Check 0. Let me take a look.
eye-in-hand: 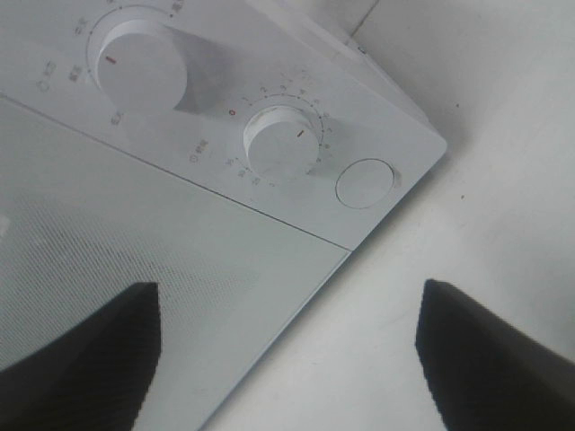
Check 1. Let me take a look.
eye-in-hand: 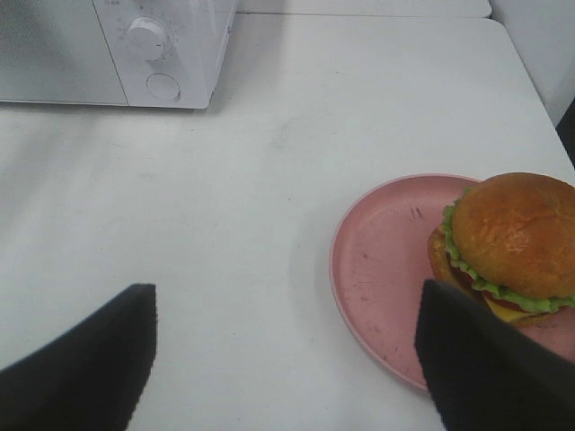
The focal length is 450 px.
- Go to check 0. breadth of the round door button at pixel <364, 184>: 34 mm
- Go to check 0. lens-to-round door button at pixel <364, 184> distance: 263 mm
